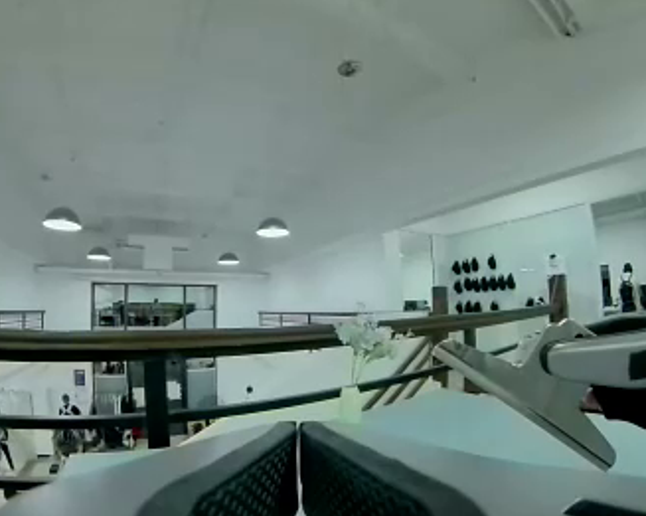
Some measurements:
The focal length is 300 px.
Range to the spot at pixel (378, 256), in meters? No need to be exact.
=> approx. 4.4 m
Tell me whether the spot at pixel (317, 159) is closer to the camera than the spot at pixel (352, 105).
=> no
Which is closest to the camera between the spot at pixel (38, 325) and the spot at pixel (514, 44)?
=> the spot at pixel (514, 44)
Work out which of the spot at pixel (409, 174) and the spot at pixel (510, 72) is closer to the camera.
=> the spot at pixel (510, 72)
Using depth, how far is the spot at pixel (317, 159) from the spot at pixel (378, 256), in meters? No need to be exact.
=> approx. 1.7 m
How far would I have to move to get from the spot at pixel (409, 174) to the spot at pixel (514, 44) in a straight line, in meters? No need to be exact.
=> approx. 1.9 m
